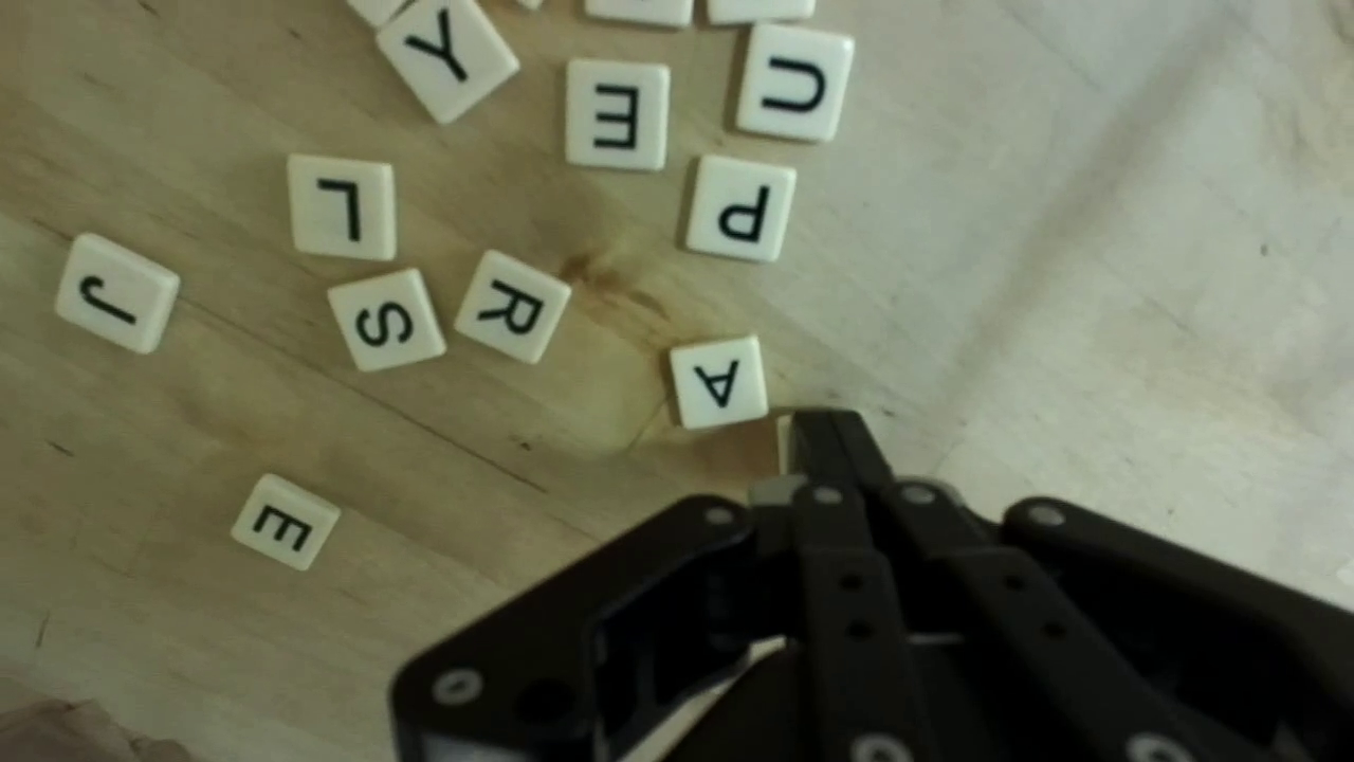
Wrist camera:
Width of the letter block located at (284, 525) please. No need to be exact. ~19 millimeters
